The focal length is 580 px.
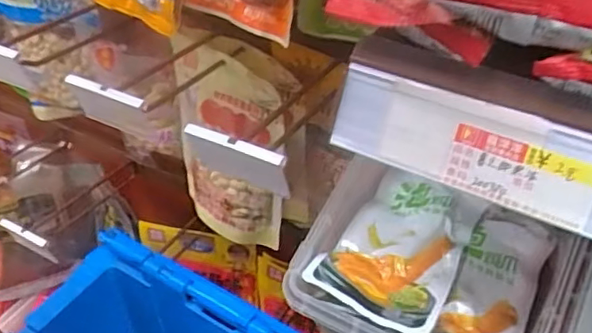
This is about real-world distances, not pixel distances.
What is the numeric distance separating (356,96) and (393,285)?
0.156 metres

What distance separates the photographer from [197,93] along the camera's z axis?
0.624 m

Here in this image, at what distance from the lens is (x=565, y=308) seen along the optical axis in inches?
13.84

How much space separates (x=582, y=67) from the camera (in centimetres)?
24.4

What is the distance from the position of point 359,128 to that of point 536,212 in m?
0.090

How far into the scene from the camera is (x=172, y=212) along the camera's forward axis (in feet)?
2.811

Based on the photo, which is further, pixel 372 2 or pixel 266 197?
pixel 266 197

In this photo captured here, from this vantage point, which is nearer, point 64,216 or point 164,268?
point 164,268

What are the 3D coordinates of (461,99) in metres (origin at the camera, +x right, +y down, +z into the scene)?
(0.075, -0.030, 0.262)

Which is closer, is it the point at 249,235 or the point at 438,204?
the point at 438,204

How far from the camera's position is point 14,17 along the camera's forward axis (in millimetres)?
767

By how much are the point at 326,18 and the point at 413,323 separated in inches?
10.88

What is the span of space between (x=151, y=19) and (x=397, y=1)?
1.084ft

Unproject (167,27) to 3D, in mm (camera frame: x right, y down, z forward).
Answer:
(-120, -130, 541)

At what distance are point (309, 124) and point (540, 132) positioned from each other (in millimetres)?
411

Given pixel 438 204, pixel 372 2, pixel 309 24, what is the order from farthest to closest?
pixel 309 24
pixel 438 204
pixel 372 2

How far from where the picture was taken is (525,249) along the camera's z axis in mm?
431

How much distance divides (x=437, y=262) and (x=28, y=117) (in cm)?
76.8

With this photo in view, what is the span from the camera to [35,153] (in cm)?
93.9

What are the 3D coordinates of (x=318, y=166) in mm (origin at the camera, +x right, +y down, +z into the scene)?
(25, 0, 650)

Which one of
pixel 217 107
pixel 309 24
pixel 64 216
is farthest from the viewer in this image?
pixel 64 216

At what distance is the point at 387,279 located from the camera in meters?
0.390

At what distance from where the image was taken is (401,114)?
278 mm
